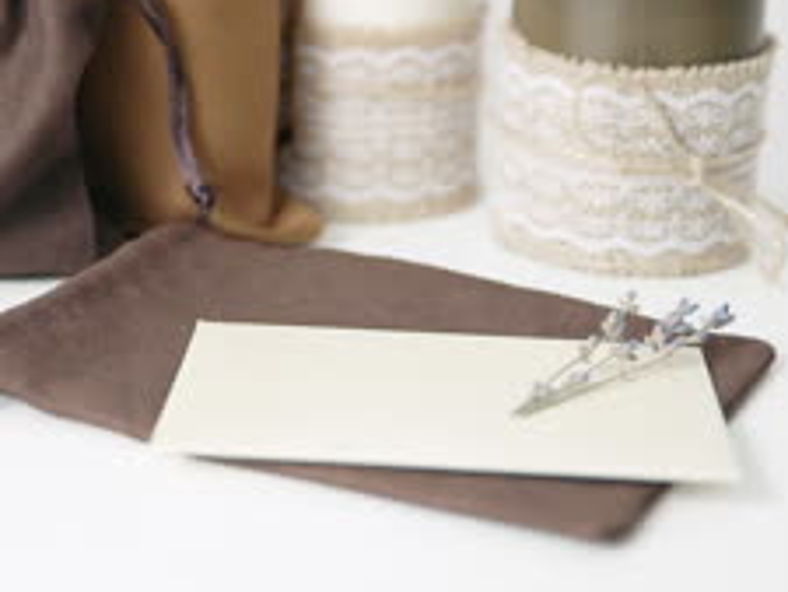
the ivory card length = 16cm
